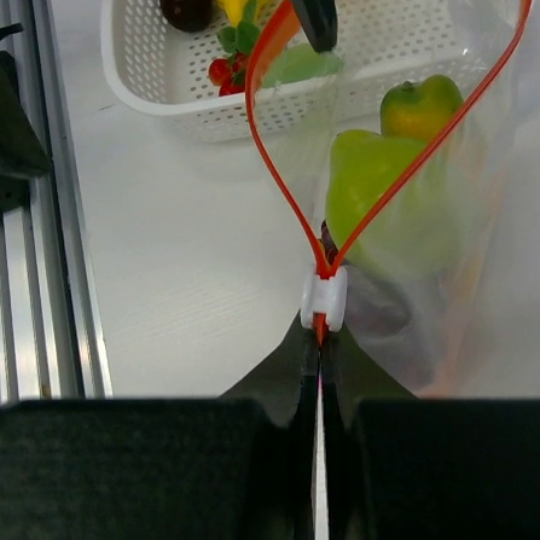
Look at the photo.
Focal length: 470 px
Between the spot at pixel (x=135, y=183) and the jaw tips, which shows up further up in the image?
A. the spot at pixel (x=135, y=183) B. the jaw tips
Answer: A.
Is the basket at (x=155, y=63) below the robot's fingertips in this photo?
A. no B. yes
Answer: A.
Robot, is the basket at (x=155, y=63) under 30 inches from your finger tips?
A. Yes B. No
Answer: A.
